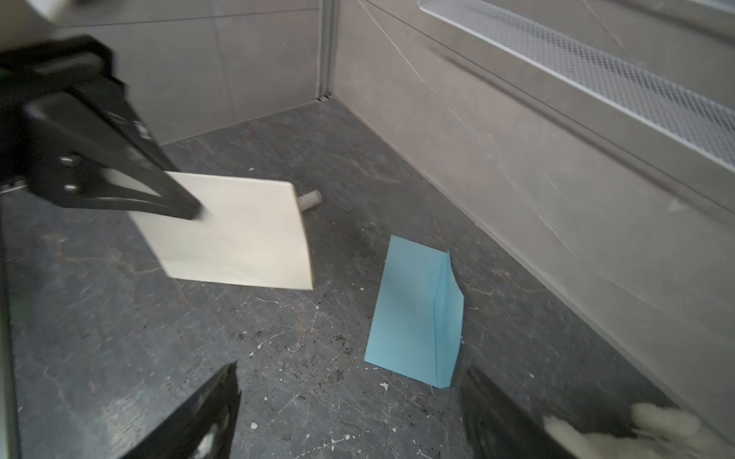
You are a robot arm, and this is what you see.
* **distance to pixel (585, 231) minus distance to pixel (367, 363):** 63 millimeters
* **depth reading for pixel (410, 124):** 613 millimeters
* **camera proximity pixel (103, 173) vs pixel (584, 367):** Pixel (103, 173)
